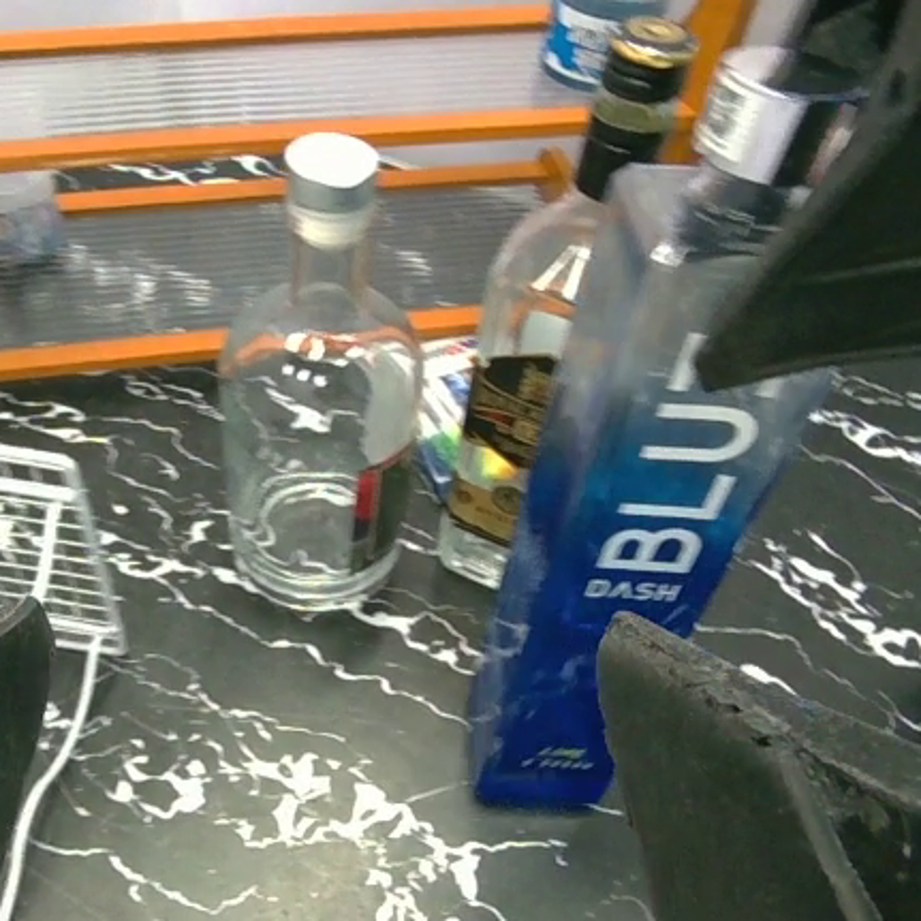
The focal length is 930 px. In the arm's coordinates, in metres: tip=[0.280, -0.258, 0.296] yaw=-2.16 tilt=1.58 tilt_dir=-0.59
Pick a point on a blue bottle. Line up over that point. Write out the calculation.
Blue bottle: pixel (659, 449)
Spot straight below the gripper: below the image
Gap right in the image ~ 0.099 m
Gap up in the image ~ 0.104 m
Image right, in the arm's axes = (cos(yaw), sin(yaw)) = (cos(-2.16), sin(-2.16)) = (-0.556, -0.831)
Image up, in the arm's axes = (-sin(yaw), cos(yaw)) = (0.831, -0.556)
Move = gap right * image right + gap up * image up = 0.099 * (-0.556, -0.831) + 0.104 * (0.831, -0.556) = (0.031, -0.140) m
New position = tip + move = (0.280, -0.258) + (0.031, -0.140) = (0.311, -0.398) m
Length of the move = sqrt(0.031**2 + (-0.140)**2) = 0.143 m
Lined up before moving (within 0.02 m)? 0.143 >= 0.02, so no
